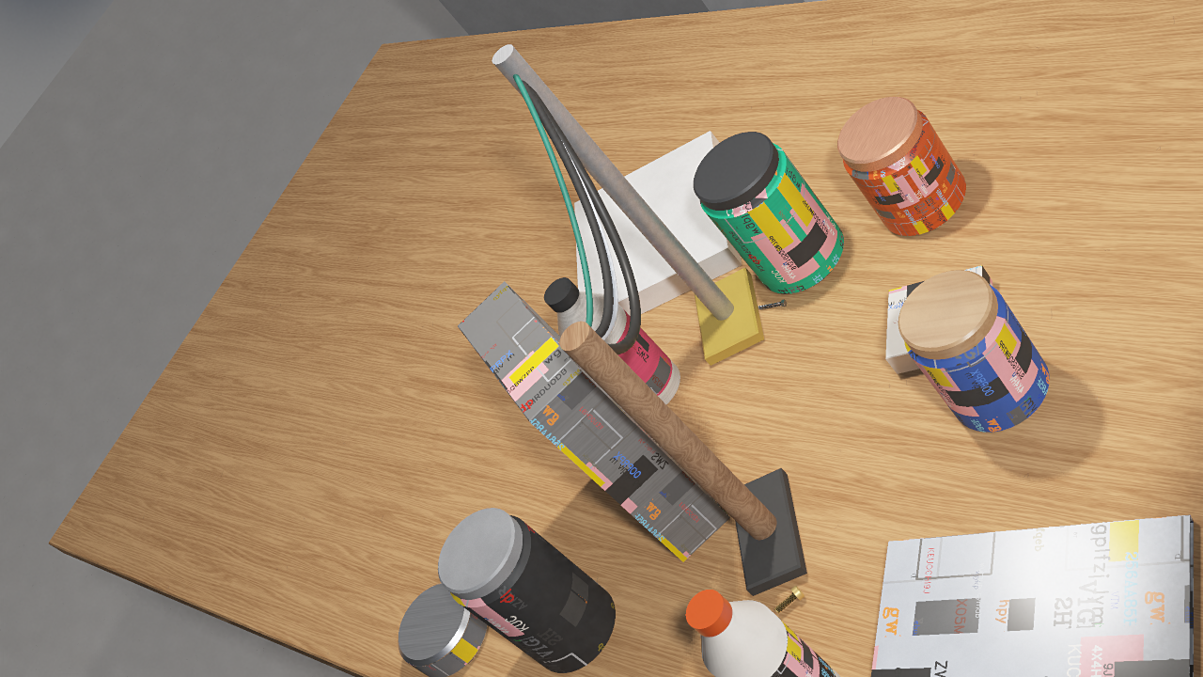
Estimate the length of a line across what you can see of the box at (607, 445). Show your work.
Physical size ≈ 27.9 cm
Edges: (477, 307), (701, 545)
Size in the image = sqrt((701 - 477)^2 + (545 - 307)^2) = 327 px
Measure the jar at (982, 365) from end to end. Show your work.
Physical size ≈ 13.4 cm
Edges: (925, 280), (1020, 422)
Size in the image = sqrt((1020 - 925)^2 + (422 - 280)^2) = 171 px
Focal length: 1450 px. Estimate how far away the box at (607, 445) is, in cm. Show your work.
Depth = focal length * physical size / size in the image = 1450 * 27.9 / 327 = 123.7 cm
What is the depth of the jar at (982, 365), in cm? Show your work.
Depth = focal length * physical size / size in the image = 1450 * 13.4 / 171 = 113.6 cm
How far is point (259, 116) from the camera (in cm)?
413.1
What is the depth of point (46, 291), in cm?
426.3
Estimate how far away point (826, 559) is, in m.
1.168
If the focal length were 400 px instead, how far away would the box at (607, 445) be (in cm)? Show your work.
Depth = focal length * physical size / size in the image = 400 * 27.9 / 327 = 34.1 cm
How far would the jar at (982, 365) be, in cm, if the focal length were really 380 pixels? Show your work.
Depth = focal length * physical size / size in the image = 380 * 13.4 / 171 = 29.8 cm
